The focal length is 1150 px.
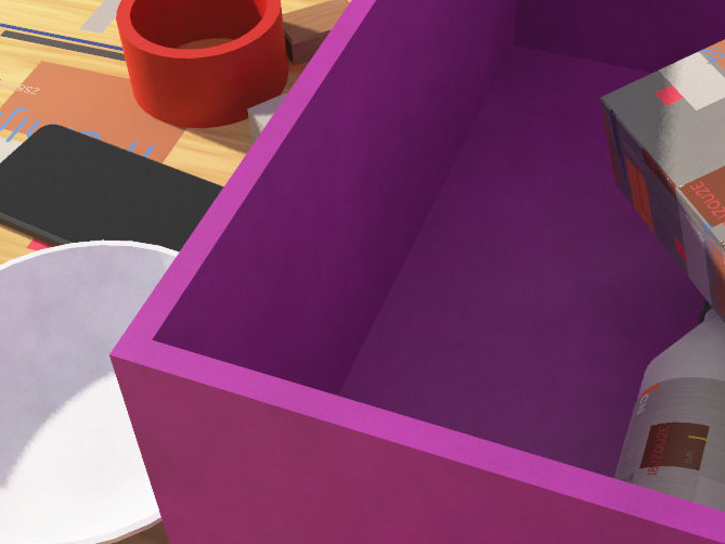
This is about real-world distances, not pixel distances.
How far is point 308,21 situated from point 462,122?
13.1 cm

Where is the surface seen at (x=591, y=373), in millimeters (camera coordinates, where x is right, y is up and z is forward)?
(102, -45, 514)

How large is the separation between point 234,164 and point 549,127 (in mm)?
173

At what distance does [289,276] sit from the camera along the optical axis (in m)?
0.41

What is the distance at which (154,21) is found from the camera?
0.67m

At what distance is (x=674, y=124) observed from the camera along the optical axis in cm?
46.0

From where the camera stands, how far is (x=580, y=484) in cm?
28.3

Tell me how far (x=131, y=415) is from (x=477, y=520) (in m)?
0.10

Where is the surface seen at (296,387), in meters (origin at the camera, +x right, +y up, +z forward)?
(-0.018, -0.031, 0.307)

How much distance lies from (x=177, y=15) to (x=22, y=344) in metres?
0.24

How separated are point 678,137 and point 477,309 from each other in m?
0.13

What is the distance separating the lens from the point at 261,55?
24.70 inches

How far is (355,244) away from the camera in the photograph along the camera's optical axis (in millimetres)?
480

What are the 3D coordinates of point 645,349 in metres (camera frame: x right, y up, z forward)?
(0.128, -0.035, 0.522)

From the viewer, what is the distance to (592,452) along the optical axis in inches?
19.14

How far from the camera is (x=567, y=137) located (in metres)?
0.62

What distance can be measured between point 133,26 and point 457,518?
1.390 ft

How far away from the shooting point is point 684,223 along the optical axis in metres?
0.45
